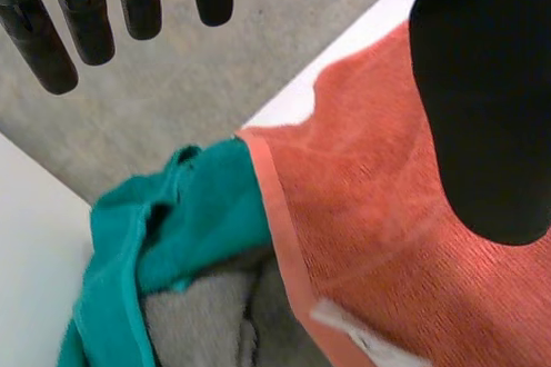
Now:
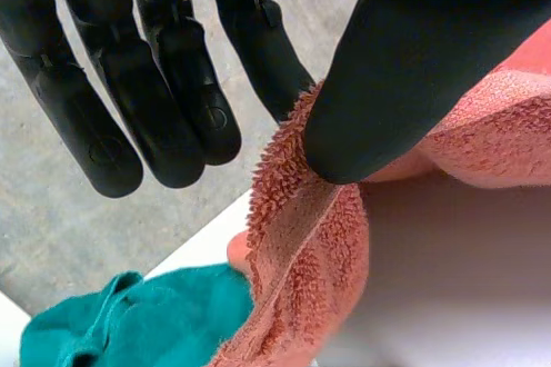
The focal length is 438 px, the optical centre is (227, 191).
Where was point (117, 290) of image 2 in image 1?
[180, 160]
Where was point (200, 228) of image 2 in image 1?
[252, 114]
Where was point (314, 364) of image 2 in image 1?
hidden
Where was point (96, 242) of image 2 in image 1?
[149, 133]
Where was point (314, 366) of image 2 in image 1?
hidden
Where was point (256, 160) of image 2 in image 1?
[308, 38]
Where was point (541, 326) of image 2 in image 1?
out of view
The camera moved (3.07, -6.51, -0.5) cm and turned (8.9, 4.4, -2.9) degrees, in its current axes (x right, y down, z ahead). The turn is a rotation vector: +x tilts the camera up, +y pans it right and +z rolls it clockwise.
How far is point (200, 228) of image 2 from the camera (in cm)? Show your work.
In image 1: (252, 114)
Lens distortion: small
With the camera's turn undone = (252, 114) rotated by (-8.9, -4.4, 2.9) degrees = (220, 183)
Parallax in y = 183 - 228 = -45 px
Pixels from centre = 183 - 191 = -8 px
Depth = (focal length · move down - pixels from centre · move ahead) / parallax = (438 · (-6.51) - (-8) · (-0.5)) / (-45) = (-2851.38 - 4) / (-45) = -2855.38 / (-45) = 63.5 cm
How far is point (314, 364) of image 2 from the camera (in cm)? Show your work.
In image 1: hidden, so can't triangulate
Depth ≈ 29.9 cm
